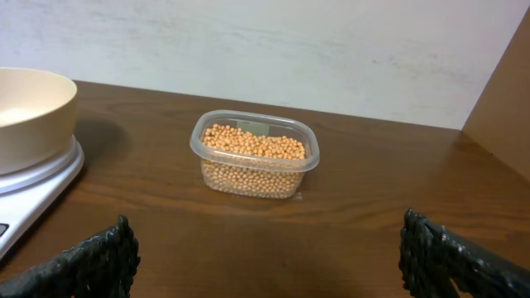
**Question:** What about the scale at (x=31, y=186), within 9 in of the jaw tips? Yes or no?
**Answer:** No.

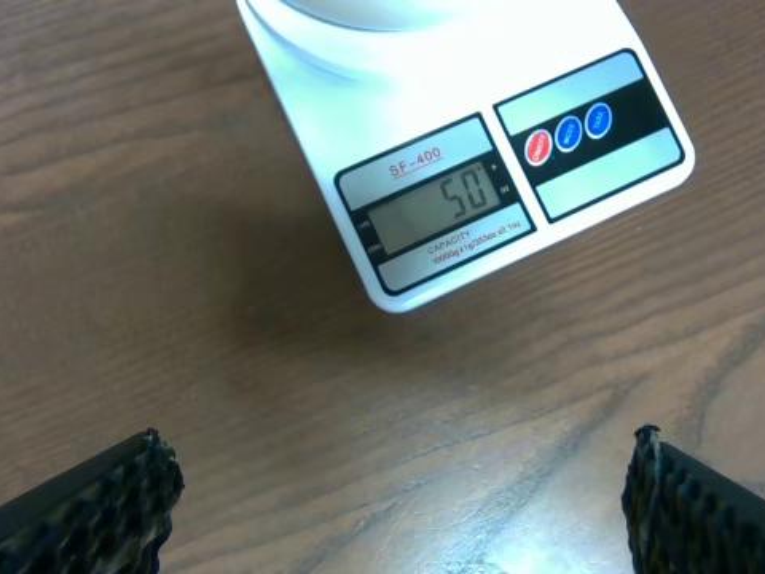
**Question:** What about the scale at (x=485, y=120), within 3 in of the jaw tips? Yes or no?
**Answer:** No.

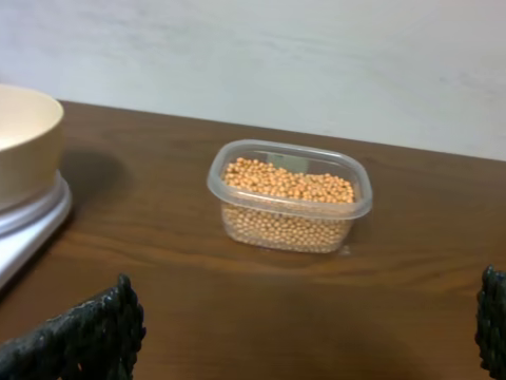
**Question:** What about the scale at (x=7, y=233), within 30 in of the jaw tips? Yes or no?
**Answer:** Yes.

